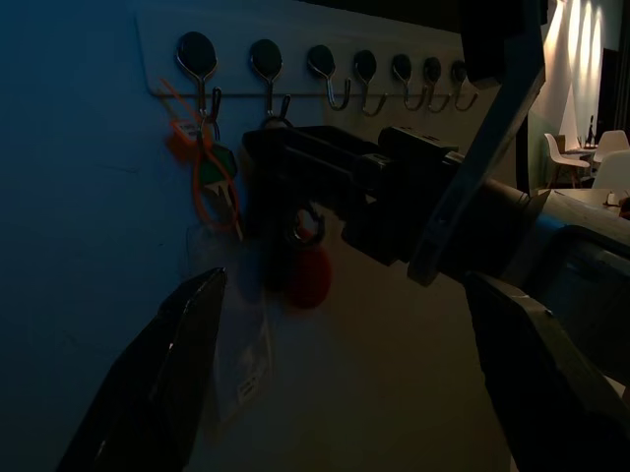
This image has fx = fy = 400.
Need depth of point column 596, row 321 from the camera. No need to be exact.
12 cm
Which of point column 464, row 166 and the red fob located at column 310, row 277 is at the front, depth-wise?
point column 464, row 166
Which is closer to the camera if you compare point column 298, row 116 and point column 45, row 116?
point column 45, row 116
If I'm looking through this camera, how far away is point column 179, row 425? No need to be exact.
7 cm
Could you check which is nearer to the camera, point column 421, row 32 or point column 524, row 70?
point column 524, row 70
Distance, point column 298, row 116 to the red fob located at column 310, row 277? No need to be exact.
8 cm
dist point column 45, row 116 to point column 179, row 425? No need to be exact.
12 cm
